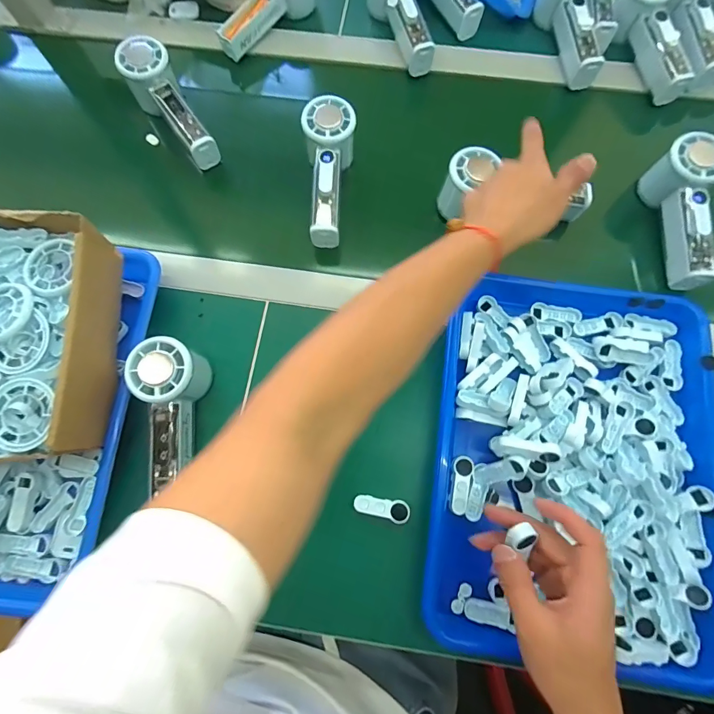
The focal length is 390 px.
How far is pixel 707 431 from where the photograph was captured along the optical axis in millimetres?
351

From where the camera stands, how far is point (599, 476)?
34.1 cm

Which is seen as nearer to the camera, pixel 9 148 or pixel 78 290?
pixel 78 290

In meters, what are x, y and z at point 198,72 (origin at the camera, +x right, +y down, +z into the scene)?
(-0.247, -0.444, 0.603)

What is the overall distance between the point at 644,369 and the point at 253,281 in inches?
16.59

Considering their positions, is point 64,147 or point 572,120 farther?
point 64,147

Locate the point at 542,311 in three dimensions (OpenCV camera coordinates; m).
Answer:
(0.192, -0.047, 0.400)

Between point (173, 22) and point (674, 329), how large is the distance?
714 millimetres

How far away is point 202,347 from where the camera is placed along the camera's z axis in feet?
1.317

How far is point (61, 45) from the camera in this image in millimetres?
546

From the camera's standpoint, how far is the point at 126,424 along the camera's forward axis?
35.5cm

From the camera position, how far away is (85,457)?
0.375 m

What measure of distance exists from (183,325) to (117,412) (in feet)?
0.338

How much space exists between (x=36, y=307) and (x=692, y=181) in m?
0.627

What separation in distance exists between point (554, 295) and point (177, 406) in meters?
0.388

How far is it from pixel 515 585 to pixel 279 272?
1.239 ft

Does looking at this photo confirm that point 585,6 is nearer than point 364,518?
No

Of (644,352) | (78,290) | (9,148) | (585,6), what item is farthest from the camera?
(9,148)

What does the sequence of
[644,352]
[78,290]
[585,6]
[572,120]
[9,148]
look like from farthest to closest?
[9,148]
[572,120]
[585,6]
[644,352]
[78,290]

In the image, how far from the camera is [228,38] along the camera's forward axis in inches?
18.64

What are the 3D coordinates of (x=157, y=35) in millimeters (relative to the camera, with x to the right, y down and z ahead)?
(-270, -435, 523)

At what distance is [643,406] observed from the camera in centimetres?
36.6

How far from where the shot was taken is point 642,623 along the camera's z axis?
1.042ft
